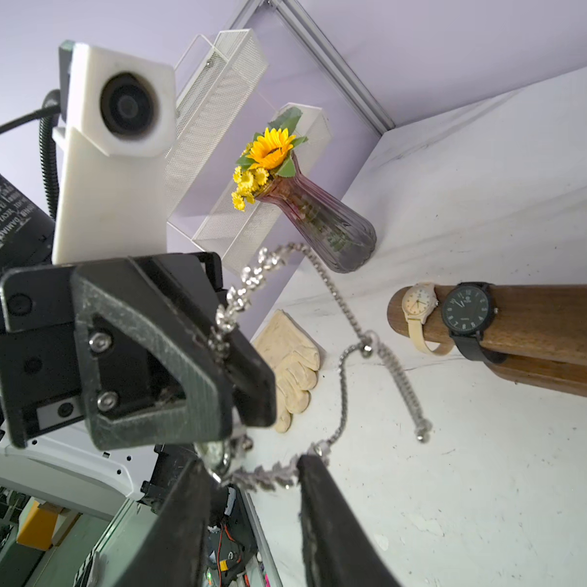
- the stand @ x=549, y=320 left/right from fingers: 208 millimetres right
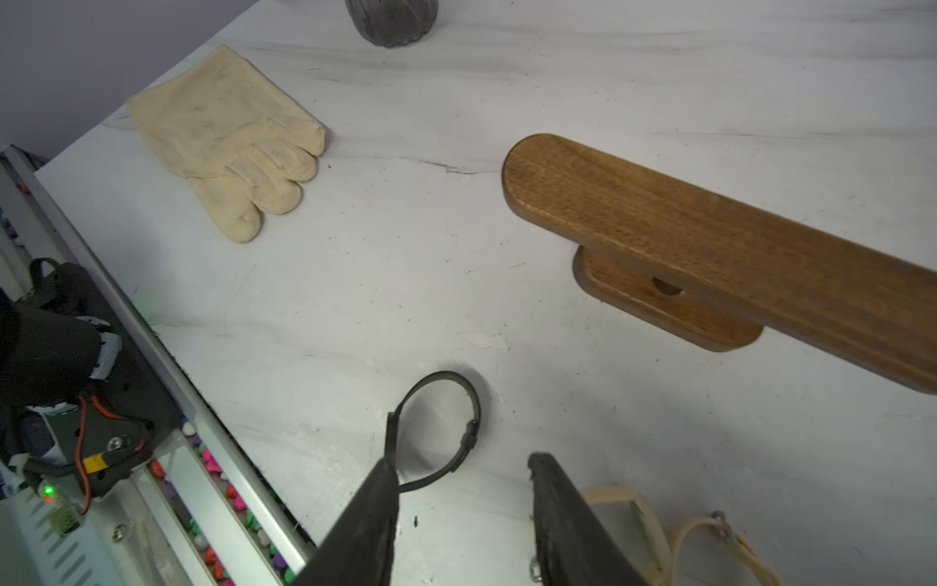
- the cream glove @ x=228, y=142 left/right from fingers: 240 millimetres left
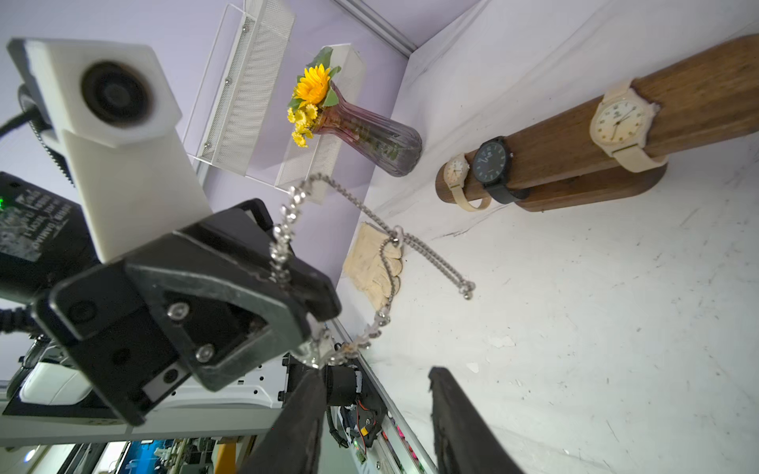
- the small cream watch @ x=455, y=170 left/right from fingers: 90 millimetres right
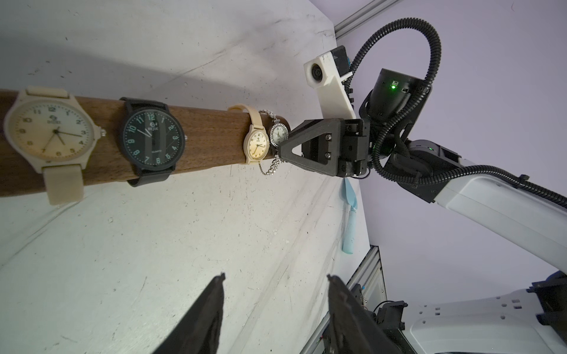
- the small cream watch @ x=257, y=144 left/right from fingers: 23 millimetres left
